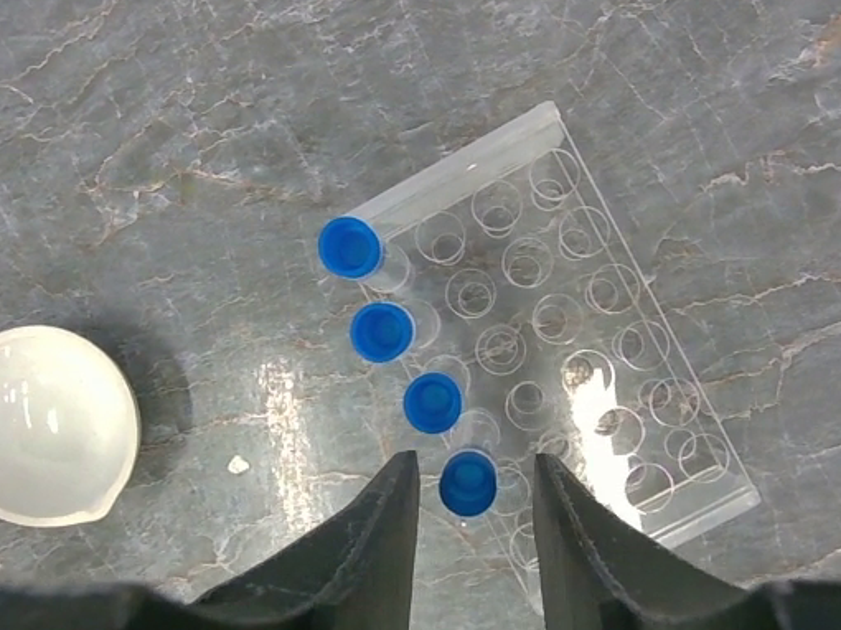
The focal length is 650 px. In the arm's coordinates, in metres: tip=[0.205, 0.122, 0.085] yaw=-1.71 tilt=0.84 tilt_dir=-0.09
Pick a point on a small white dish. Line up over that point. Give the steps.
Small white dish: at (50, 418)
Going straight down, the gripper lands at: (476, 469)
Offset right in the picture ≈ -0.149 m
Offset up in the picture ≈ 0.006 m
Picture right, in the arm's axes = (cos(yaw), sin(yaw)) = (cos(-1.71), sin(-1.71)) = (-0.139, -0.990)
Picture up, in the arm's axes = (-sin(yaw), cos(yaw)) = (0.990, -0.139)
Move = offset right × picture right + offset up × picture up = -0.149 × (-0.139, -0.990) + 0.006 × (0.990, -0.139) = (0.027, 0.147) m
Goal = tip + move = (0.205, 0.122) + (0.027, 0.147) = (0.232, 0.269) m
Distance to move = √(0.027² + 0.147²) = 0.149 m
Lined up to begin with (within 0.02 m)? 0.149 ≥ 0.02, so no
